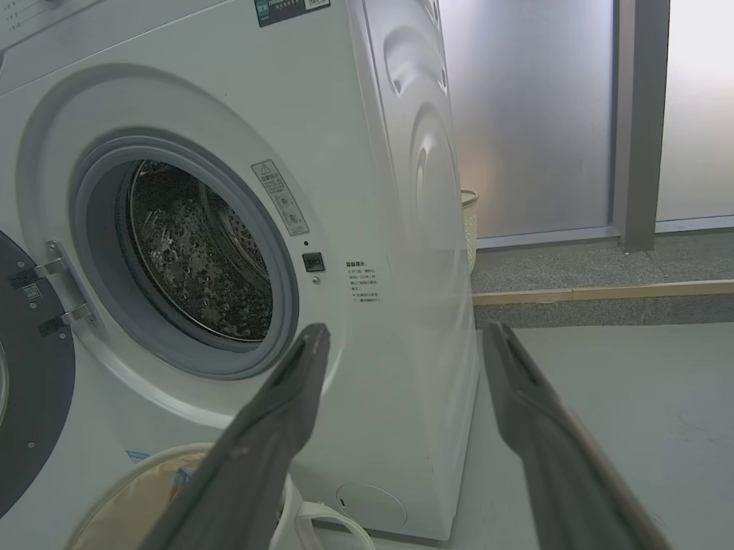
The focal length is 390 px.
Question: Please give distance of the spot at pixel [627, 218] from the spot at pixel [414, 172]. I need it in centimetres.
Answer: 91.8

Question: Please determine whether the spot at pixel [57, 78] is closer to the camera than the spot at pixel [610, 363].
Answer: yes

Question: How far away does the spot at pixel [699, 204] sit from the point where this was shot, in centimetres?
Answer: 106.1

